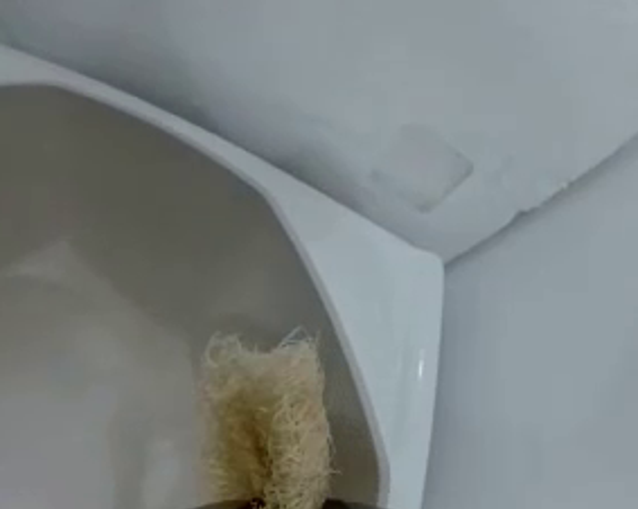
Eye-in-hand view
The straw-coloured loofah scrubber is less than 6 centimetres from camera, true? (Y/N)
N.
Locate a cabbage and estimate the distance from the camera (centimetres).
I don't see the cabbage anywhere in the frame.
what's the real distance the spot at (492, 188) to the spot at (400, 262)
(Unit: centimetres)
Approx. 8.6 centimetres.
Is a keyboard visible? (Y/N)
N.
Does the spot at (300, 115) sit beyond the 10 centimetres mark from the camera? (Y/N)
Y.
